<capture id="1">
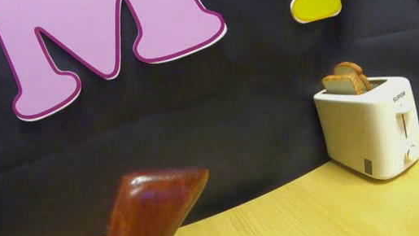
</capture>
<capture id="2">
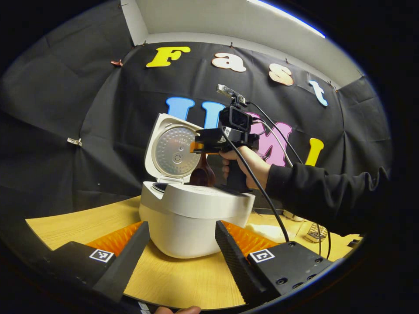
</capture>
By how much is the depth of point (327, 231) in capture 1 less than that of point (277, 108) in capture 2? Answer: 39.8 centimeters.
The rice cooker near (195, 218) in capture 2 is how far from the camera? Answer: 20.9 centimeters.
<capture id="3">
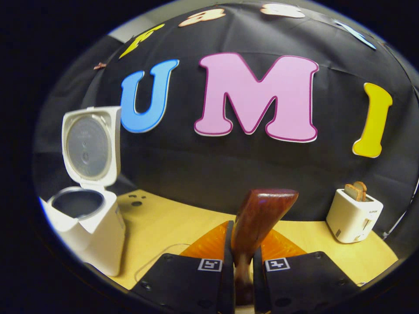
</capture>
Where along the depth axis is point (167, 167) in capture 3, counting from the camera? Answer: 51.8 centimeters.
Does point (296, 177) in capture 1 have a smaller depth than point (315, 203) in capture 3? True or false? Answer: False.
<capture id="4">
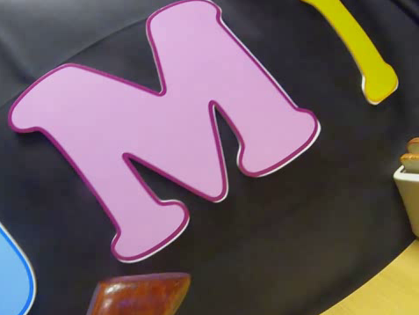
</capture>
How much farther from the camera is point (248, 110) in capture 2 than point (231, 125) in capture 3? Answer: 34.8 centimeters.
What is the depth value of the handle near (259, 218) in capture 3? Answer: 6.3 centimeters.
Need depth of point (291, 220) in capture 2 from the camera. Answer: 66.6 centimeters.
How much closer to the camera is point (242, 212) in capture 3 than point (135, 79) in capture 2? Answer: 60.6 centimeters.
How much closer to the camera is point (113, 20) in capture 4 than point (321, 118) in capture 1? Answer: 17.3 centimeters.
